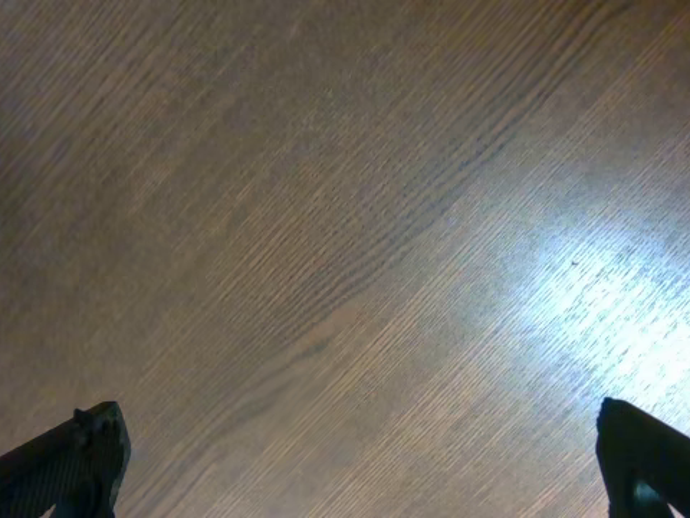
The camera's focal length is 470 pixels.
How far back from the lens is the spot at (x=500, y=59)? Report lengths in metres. 0.266 meters
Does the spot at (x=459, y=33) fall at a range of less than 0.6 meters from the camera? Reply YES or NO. YES
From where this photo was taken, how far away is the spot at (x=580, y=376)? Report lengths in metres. 0.298 meters
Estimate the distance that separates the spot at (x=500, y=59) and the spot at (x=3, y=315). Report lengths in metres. 0.323 meters
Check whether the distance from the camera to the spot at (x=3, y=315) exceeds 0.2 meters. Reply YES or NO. YES
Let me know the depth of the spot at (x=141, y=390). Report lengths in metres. 0.281 meters
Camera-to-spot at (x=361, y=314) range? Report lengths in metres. 0.283 meters
